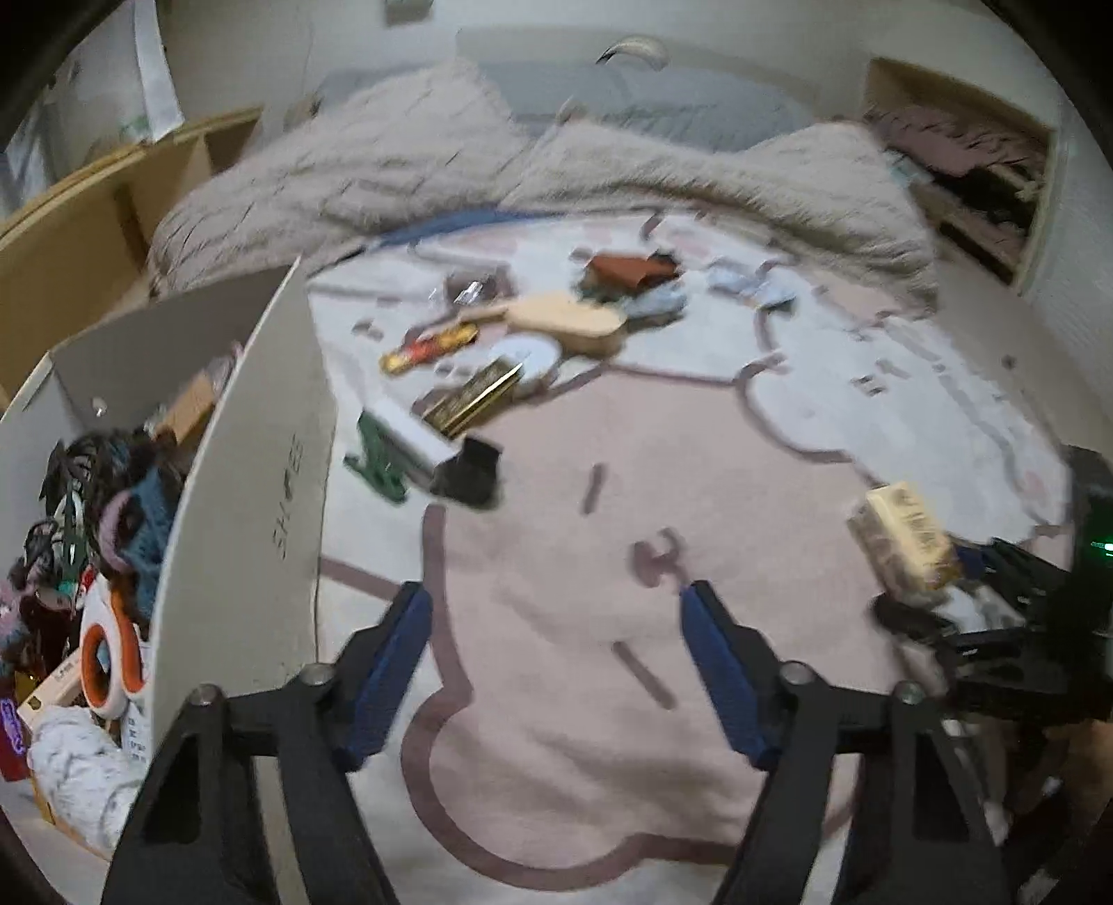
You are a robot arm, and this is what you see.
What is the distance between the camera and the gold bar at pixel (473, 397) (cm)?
25.8cm.
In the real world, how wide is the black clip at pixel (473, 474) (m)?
0.032m.
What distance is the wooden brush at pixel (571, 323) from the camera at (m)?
0.299m.
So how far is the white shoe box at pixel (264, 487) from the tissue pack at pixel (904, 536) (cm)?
30.5cm.
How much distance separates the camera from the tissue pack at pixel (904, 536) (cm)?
17.1cm.
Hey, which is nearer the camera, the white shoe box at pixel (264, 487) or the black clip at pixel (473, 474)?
The white shoe box.
